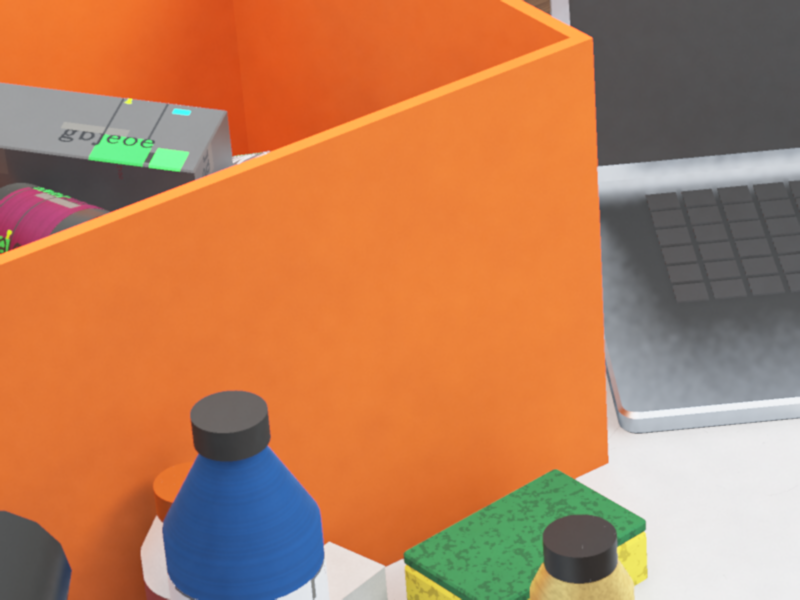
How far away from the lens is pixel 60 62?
5.030 feet

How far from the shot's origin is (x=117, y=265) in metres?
1.228

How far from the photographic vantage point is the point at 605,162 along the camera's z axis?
5.398ft

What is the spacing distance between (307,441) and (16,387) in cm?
15.4

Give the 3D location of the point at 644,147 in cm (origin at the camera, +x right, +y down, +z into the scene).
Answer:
(13.0, -8.1, 164.4)

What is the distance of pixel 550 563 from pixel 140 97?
434mm

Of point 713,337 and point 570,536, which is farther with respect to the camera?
point 713,337

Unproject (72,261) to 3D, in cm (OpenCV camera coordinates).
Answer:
(-12.8, -1.5, 121.4)

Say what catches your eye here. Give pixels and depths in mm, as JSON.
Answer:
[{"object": "bottle", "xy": [241, 513], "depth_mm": 1183}]

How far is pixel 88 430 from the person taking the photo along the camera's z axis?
1252 millimetres

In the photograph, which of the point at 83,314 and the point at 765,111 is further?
the point at 765,111

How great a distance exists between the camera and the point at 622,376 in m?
1.483

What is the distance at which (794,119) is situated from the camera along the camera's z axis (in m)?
1.643

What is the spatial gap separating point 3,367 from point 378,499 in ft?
0.712

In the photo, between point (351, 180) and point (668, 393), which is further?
point (668, 393)

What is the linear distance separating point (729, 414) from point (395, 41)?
0.773 ft

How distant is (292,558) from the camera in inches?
46.87

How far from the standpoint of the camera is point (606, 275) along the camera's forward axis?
156.5 cm
